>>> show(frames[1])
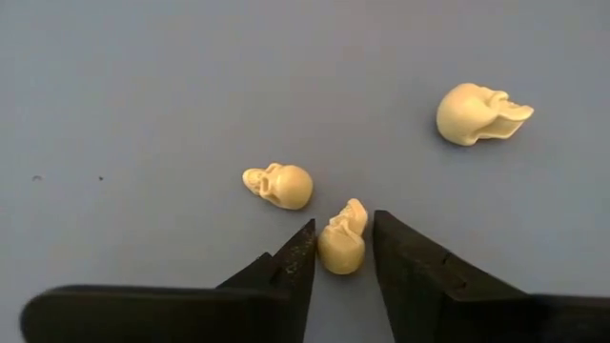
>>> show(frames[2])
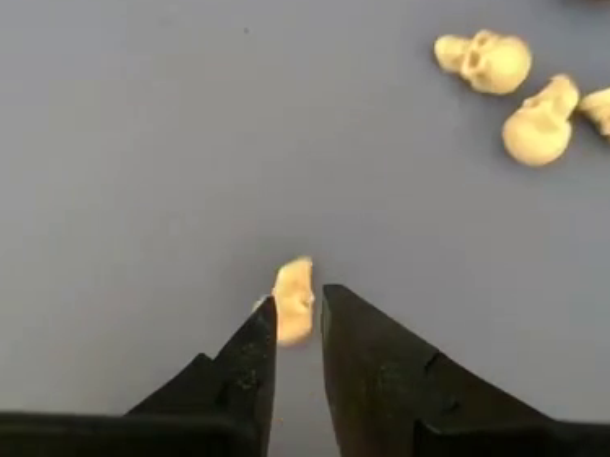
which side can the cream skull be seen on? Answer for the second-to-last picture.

right

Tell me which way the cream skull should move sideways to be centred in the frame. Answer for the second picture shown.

left

